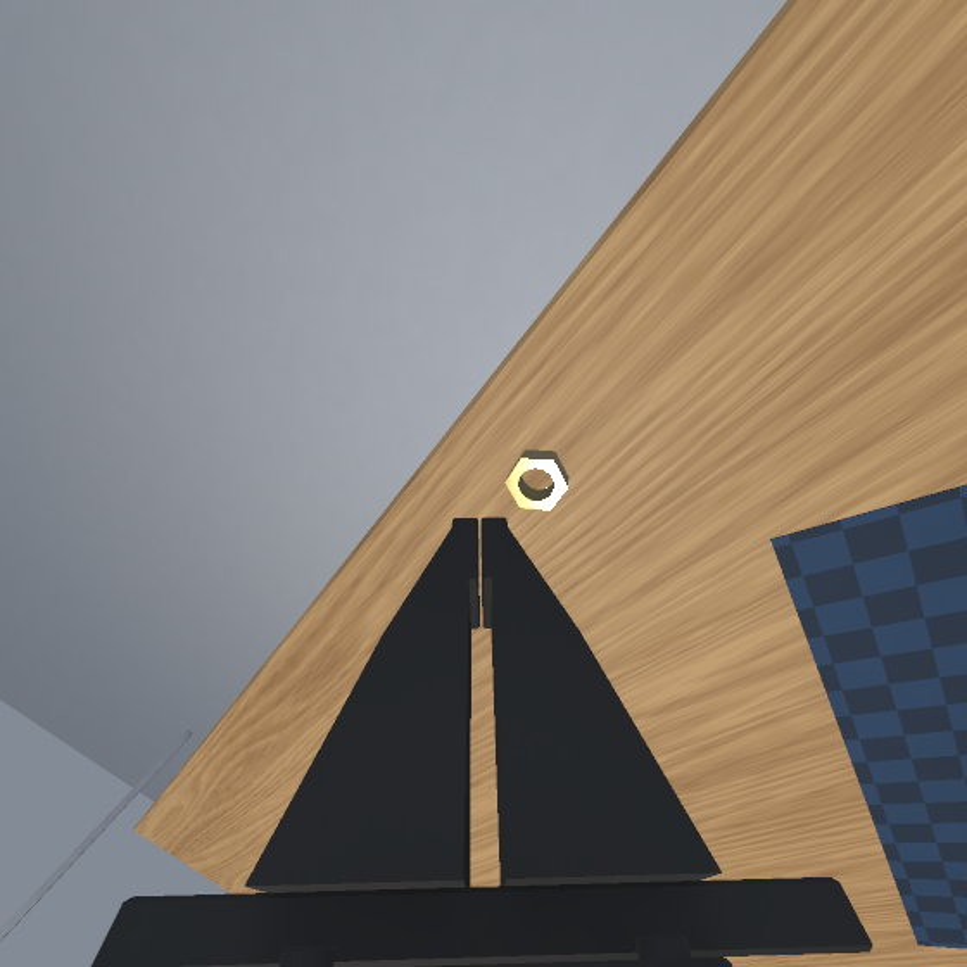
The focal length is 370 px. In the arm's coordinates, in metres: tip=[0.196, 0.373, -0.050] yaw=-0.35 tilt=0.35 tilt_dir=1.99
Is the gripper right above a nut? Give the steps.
Nut: at (537, 494)
Going straight down, the gripper lands at: (507, 479)
Gap right in the picture ≈ 0.013 m
Gap up in the picture ≈ -0.003 m
Picture right, in the arm's axes = (cos(yaw), sin(yaw)) = (cos(-0.35), sin(-0.35)) = (0.939, -0.343)
Picture up, in the arm's axes = (-sin(yaw), cos(yaw)) = (0.343, 0.939)
Move = gap right × picture right + gap up × picture up = 0.013 × (0.939, -0.343) + (-0.003) × (0.343, 0.939) = (0.011, -0.007) m
New position = tip + move = (0.196, 0.373) + (0.011, -0.007) = (0.207, 0.366) m
Distance to move = √(0.011² + (-0.007)²) = 0.013 m
Lined up (within 0.02 m)? 0.013 < 0.02, so yes
